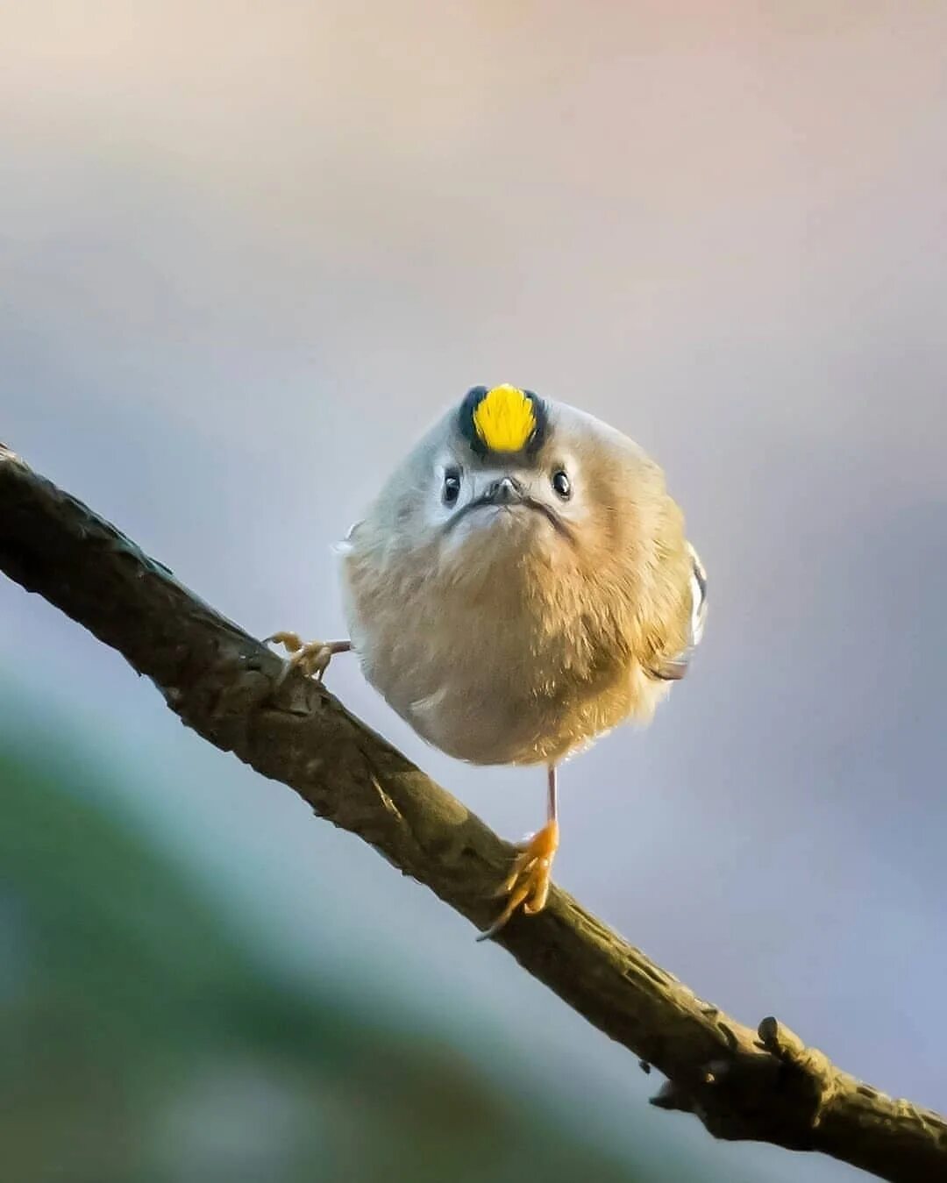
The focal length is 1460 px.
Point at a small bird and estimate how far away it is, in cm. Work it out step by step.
Position in the image: (518, 594)
Opposite edges: (489, 935), (528, 390)
Size in pixels = √((528 - 489)² + (935 - 390)²) = 546 px
Real size ≈ 7.1 cm
Distance = focal length · real size / size in pixels = 1460 · 7.1 / 546 = 19.0 cm
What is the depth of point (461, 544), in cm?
17.9
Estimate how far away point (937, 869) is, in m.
0.26
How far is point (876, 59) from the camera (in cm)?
24.7
